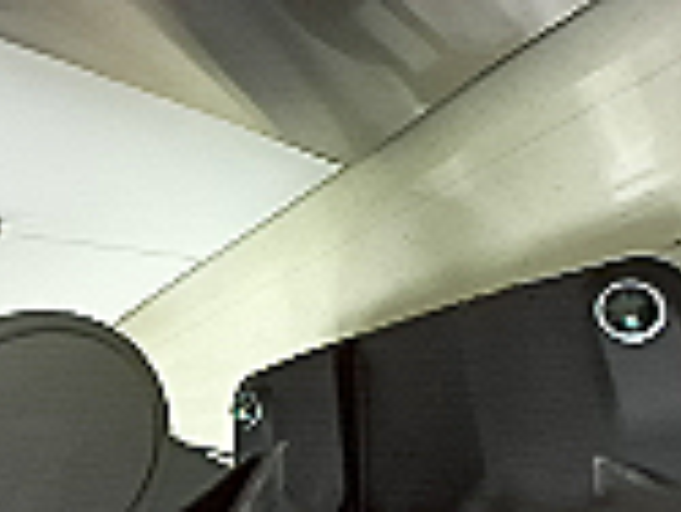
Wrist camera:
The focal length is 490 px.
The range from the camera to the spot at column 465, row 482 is five hundred twenty-one millimetres.
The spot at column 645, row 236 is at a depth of six hundred seventy-one millimetres.
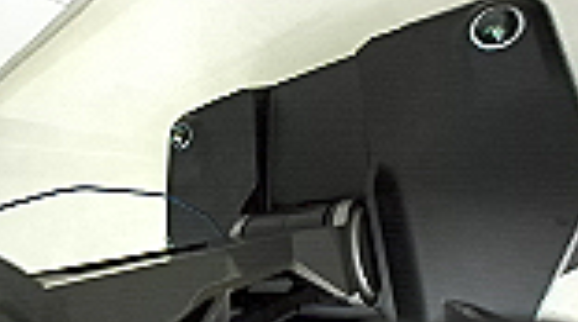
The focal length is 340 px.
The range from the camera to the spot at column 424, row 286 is three hundred eighty-nine millimetres.
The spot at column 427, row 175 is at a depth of four hundred eight millimetres.
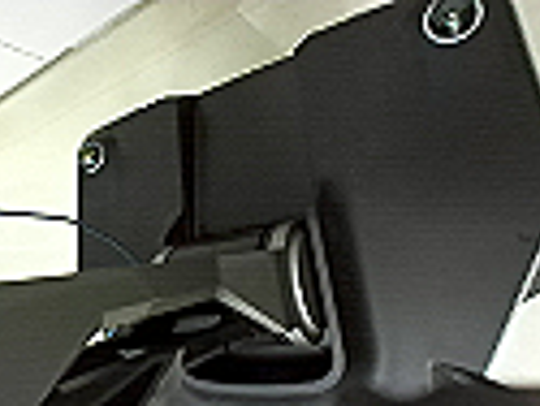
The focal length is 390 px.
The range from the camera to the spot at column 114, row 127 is six hundred twenty-eight millimetres.
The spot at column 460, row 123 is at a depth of four hundred millimetres.
